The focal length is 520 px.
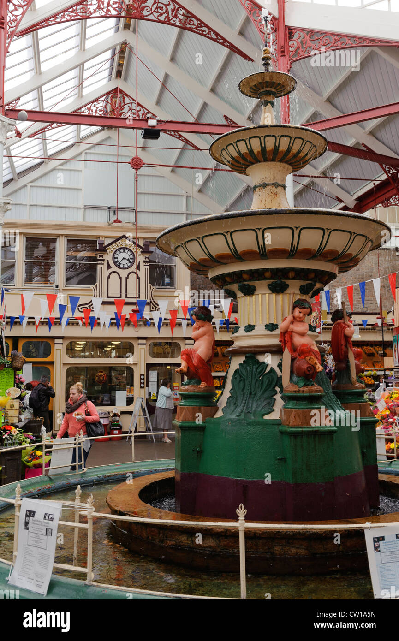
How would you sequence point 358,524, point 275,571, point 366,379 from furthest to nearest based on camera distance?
point 366,379 → point 275,571 → point 358,524

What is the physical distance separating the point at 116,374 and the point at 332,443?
14622 mm

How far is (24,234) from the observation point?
745 inches

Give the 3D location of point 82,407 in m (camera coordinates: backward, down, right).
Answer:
(-7.25, 1.22, -1.64)

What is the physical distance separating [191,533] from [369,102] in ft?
42.4

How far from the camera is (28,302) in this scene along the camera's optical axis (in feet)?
43.4

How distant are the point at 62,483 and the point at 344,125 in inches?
402

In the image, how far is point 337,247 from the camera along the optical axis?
435 centimetres

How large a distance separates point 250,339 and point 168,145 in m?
18.6

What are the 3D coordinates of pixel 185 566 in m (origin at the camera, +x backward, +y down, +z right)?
(-3.56, 1.70, -0.10)

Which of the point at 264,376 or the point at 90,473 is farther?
the point at 90,473

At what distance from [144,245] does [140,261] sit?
83 cm

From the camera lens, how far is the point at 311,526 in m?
2.72

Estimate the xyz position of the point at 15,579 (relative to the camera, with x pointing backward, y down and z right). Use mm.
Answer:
(-2990, 1502, -1065)

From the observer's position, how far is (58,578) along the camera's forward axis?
2910 millimetres

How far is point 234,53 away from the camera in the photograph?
48.2 feet

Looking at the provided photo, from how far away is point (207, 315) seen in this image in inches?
194

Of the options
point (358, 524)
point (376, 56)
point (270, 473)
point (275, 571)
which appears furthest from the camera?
point (376, 56)

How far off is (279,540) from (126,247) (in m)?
16.4

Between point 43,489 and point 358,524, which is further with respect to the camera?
point 43,489

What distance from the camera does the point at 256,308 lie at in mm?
4648

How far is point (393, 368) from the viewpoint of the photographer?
16.0 m

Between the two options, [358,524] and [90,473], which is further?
[90,473]
